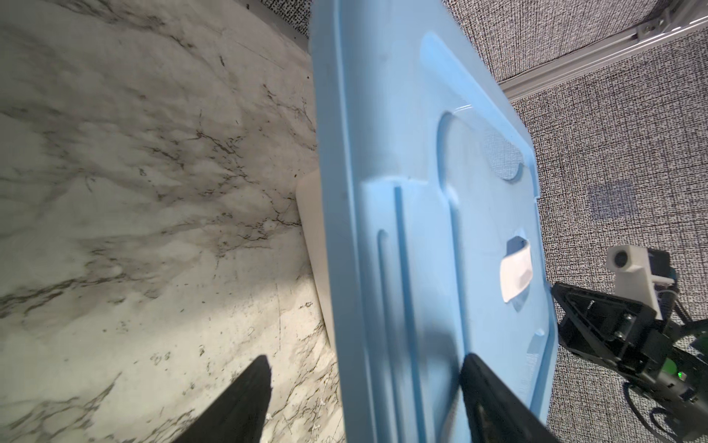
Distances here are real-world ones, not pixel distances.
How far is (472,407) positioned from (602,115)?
2.223 feet

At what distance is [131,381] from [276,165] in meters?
0.178

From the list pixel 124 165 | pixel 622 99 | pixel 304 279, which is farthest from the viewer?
pixel 622 99

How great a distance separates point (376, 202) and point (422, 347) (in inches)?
1.68

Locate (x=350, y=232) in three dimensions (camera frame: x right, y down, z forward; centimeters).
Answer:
(-0.4, 0.1, 6.6)

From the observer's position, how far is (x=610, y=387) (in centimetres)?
51.8

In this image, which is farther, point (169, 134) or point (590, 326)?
point (590, 326)

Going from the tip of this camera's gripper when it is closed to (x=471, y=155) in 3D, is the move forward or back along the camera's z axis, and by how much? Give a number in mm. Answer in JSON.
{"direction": "forward", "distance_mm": 31}

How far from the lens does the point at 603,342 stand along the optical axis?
10.18 inches

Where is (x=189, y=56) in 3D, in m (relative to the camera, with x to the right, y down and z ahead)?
(-0.135, -0.123, 0.190)

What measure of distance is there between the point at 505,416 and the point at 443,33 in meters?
0.125

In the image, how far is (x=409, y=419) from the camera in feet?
0.224

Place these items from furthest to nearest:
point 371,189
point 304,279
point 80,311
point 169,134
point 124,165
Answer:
1. point 304,279
2. point 169,134
3. point 124,165
4. point 80,311
5. point 371,189

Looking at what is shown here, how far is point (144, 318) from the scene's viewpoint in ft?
0.478

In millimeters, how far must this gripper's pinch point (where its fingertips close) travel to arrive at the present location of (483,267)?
75

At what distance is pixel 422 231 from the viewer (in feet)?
0.266

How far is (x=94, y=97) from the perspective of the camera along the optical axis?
14.2 centimetres

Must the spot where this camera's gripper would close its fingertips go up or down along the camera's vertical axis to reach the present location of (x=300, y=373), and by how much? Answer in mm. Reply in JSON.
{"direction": "down", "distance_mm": 77}

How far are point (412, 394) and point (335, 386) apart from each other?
230 millimetres

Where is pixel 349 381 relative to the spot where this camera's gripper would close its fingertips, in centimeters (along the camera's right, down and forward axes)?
(-0.3, -1.2, -2.8)

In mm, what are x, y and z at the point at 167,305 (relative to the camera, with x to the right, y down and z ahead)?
(-125, 46, 156)

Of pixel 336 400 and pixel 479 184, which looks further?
pixel 336 400

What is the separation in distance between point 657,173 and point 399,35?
2.227ft

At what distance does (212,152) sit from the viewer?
193mm

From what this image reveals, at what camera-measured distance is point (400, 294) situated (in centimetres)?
7.0

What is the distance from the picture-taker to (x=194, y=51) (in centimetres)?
19.4

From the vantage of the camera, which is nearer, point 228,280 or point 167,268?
point 167,268
